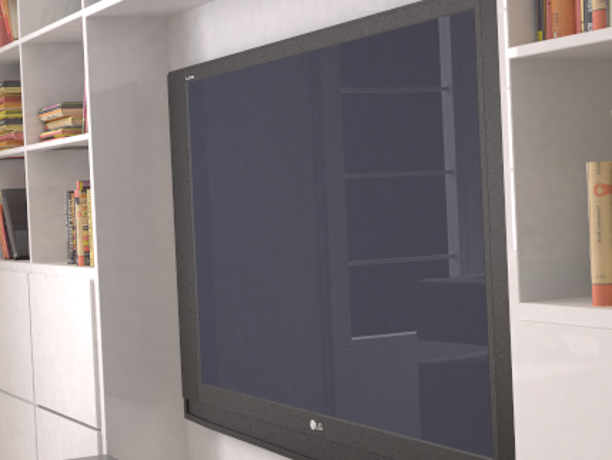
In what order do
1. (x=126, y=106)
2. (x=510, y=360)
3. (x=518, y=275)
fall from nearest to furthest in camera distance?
(x=518, y=275) < (x=510, y=360) < (x=126, y=106)

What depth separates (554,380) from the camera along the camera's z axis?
2.09 meters

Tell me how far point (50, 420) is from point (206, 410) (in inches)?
33.0

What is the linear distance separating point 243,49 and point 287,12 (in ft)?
0.89

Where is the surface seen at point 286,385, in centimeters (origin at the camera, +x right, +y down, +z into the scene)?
(-5, 40, 332)

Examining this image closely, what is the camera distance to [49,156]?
14.9ft

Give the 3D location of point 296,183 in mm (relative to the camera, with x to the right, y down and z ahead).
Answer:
(-27, -117, 3219)

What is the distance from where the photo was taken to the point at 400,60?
2799 millimetres

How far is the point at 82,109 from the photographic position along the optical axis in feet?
14.2

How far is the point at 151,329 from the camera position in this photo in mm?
4009

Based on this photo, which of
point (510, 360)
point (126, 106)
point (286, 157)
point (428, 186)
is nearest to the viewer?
point (510, 360)

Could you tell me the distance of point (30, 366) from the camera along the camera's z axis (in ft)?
14.9

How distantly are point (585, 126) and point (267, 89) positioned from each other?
48.3 inches

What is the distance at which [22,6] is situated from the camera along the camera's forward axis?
14.7ft

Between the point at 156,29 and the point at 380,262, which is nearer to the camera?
the point at 380,262

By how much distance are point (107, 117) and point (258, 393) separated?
1051 millimetres

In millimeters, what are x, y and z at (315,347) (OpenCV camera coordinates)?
(23, 293, 3174)

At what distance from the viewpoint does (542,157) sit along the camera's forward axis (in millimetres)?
2209

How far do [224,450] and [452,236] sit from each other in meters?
1.45

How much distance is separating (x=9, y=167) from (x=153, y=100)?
4.45 ft

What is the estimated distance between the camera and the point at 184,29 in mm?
3929

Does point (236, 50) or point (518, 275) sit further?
point (236, 50)
